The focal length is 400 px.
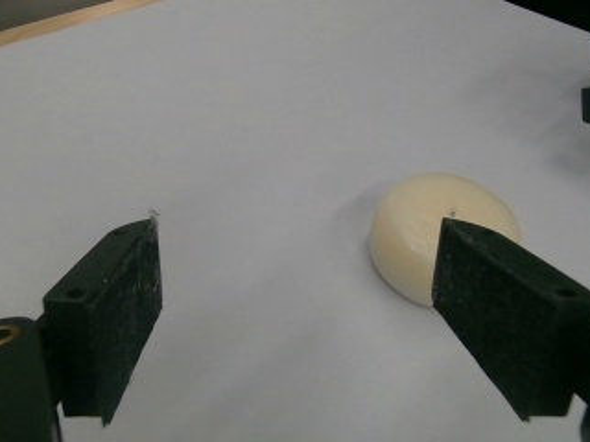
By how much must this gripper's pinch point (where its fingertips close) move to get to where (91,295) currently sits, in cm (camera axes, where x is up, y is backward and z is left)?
(-0.6, 4.9, 3.3)

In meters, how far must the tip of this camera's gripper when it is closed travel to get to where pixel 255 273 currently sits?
0.091

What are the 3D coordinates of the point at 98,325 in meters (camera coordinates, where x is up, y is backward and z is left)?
(-0.018, -0.064, 0.033)

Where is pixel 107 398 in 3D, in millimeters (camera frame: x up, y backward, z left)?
(-32, -68, 33)

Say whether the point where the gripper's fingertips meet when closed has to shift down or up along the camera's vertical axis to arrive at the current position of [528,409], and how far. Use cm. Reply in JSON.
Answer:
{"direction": "down", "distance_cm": 2.7}

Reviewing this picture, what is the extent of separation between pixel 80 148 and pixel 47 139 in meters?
0.025

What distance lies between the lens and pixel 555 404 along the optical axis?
2.88 inches

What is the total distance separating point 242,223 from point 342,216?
0.056 meters

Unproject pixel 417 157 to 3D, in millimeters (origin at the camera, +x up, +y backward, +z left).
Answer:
(41, -269, -79)

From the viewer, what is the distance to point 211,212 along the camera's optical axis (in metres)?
0.221

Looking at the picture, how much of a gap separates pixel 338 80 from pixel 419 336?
0.692 ft

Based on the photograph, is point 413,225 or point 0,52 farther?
point 0,52

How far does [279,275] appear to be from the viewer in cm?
20.0

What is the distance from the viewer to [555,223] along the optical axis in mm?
244

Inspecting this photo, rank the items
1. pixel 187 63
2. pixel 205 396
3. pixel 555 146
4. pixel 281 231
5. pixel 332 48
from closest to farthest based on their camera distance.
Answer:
pixel 205 396 < pixel 281 231 < pixel 555 146 < pixel 187 63 < pixel 332 48

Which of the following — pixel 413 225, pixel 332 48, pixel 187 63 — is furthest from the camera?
pixel 332 48

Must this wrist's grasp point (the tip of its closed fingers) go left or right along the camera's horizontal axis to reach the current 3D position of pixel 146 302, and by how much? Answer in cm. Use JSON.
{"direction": "left", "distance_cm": 3.2}

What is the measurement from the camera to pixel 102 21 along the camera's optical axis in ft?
1.144

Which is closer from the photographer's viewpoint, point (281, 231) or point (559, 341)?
point (559, 341)

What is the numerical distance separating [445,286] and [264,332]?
4.04 inches

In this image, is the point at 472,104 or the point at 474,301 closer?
the point at 474,301

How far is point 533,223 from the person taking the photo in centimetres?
24.2

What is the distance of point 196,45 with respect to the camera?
0.335m

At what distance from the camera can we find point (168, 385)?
16.0 cm

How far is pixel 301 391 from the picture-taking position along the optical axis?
0.545 feet

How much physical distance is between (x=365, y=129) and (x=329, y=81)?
0.202 ft

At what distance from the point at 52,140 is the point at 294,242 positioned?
171 mm
